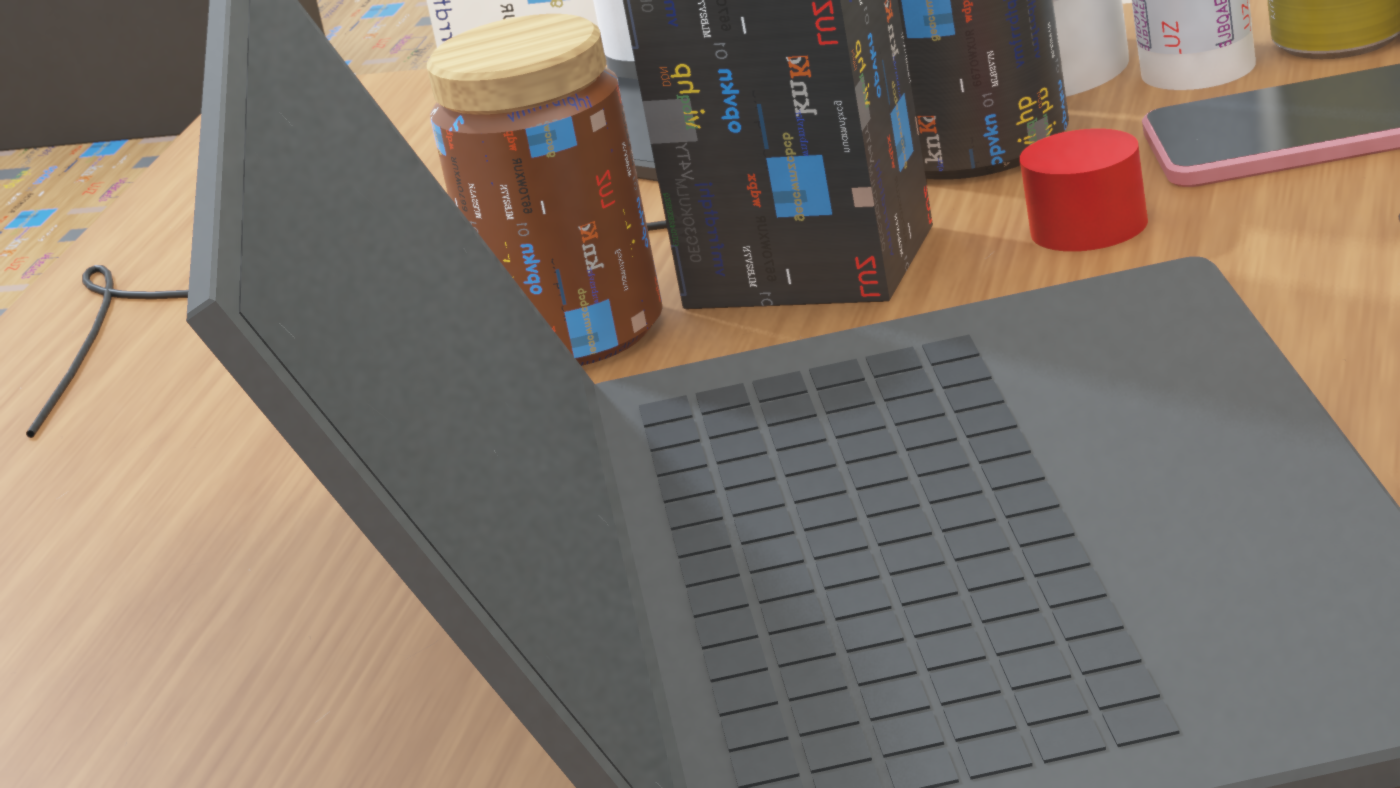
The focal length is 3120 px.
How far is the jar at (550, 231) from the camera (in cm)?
107.9
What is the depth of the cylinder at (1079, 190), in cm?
108.4
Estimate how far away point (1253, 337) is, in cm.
98.7
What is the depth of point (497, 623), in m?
0.728
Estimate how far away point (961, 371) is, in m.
1.000
